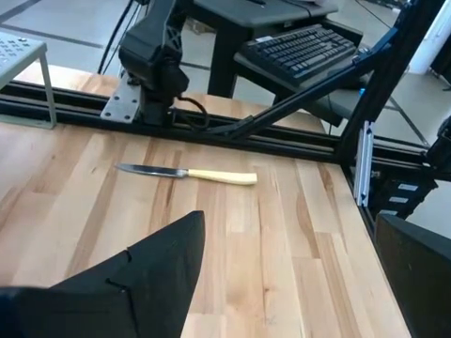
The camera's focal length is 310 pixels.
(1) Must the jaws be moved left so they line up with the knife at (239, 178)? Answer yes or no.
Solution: Yes.
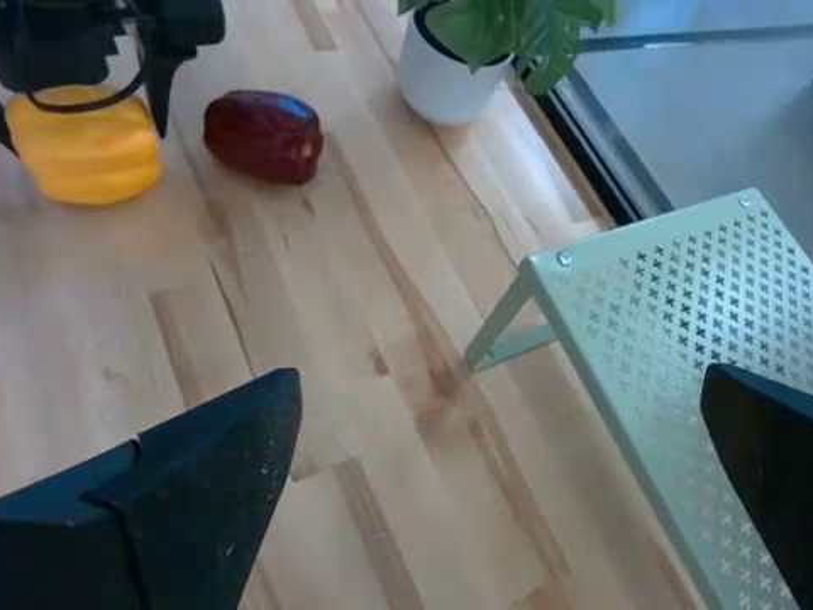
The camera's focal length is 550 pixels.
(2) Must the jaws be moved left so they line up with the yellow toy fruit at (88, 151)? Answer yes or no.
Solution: Yes.
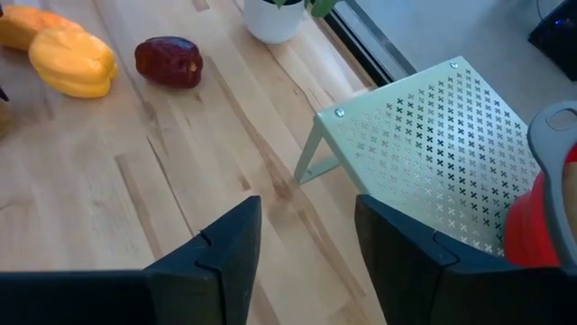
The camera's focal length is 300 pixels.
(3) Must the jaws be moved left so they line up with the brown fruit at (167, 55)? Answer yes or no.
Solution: Yes.
